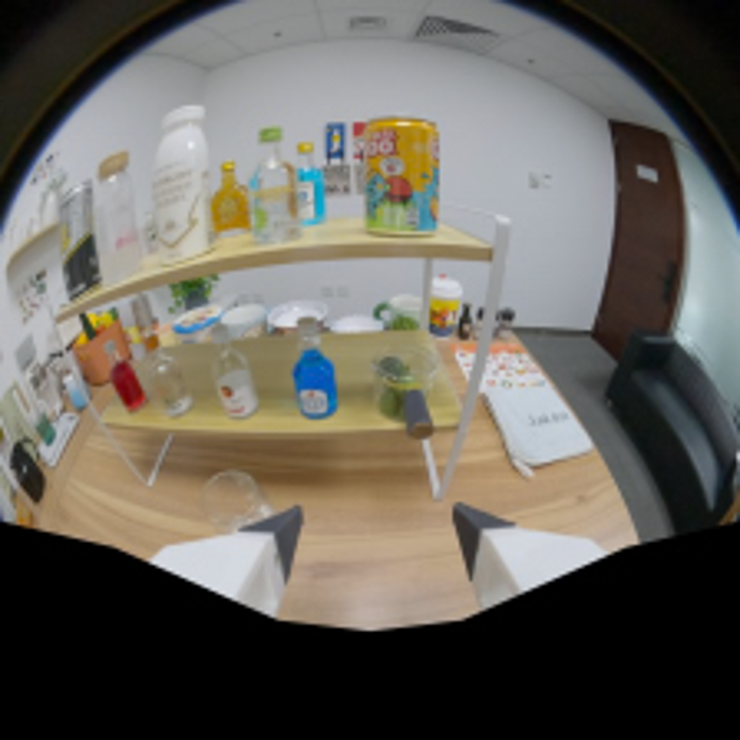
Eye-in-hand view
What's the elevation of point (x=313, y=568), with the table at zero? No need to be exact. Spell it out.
zero millimetres
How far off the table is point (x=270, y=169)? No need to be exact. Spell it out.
three hundred eighty-seven millimetres
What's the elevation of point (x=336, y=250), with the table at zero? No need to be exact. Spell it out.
three hundred twenty-four millimetres
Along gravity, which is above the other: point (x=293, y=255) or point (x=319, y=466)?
point (x=293, y=255)
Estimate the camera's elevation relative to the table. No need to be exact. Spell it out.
three hundred sixty-two millimetres
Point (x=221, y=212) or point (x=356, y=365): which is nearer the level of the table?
point (x=356, y=365)
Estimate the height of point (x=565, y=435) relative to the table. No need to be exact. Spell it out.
sixteen millimetres
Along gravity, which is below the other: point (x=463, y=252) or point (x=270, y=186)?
point (x=463, y=252)
